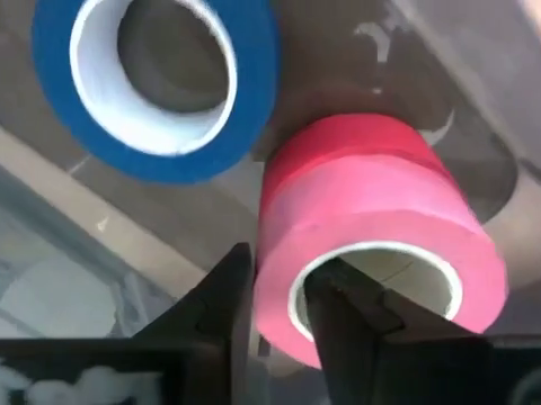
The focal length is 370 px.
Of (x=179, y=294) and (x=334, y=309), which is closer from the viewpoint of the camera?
(x=334, y=309)

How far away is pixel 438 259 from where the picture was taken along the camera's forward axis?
85mm

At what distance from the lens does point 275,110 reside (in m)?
0.120

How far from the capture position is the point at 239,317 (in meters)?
0.071

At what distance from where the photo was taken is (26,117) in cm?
12.6

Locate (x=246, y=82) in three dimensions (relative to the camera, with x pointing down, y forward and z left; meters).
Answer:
(-0.029, 0.088, 0.006)

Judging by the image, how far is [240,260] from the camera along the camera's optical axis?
3.60 inches

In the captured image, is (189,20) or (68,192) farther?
(68,192)

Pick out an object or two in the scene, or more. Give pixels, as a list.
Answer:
- pink-red ring-shaped tape roll (387, 214)
- blue ring-shaped tape roll (156, 56)

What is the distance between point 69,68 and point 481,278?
112 millimetres

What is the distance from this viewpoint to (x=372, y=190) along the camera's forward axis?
0.276 feet

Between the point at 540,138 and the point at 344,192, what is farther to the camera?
the point at 540,138

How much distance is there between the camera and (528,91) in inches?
4.39

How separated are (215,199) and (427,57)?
0.086 metres

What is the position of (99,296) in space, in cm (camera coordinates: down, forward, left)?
(4.8, 18.2, 8.7)

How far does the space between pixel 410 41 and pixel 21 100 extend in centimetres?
12.8

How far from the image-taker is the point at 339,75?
0.113 m

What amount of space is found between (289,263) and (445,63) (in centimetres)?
7.6
